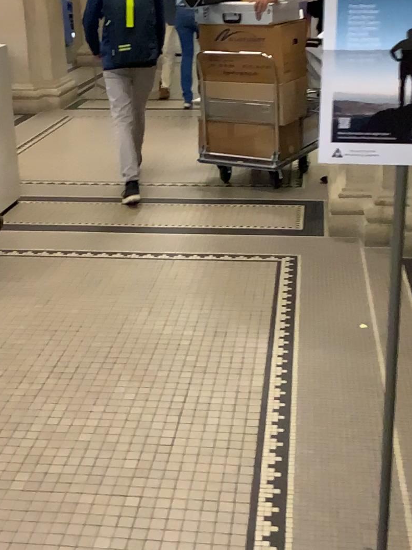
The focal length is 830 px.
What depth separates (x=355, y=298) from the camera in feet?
12.3

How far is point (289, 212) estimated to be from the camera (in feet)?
15.8

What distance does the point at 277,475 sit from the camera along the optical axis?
2.52 meters

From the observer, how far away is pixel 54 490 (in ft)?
8.11

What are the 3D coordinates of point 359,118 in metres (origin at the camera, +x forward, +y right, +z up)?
(1.49, 0.28, 0.28)

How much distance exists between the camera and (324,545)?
223cm

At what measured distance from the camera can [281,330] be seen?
11.3 ft

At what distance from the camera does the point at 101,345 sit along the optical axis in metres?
3.35

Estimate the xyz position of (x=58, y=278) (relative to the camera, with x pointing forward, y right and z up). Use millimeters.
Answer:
(4041, -715, -19)

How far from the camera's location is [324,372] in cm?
309

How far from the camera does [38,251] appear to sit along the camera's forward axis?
4376 mm

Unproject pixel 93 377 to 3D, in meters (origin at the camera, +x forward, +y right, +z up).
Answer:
(3.11, -0.42, -0.37)
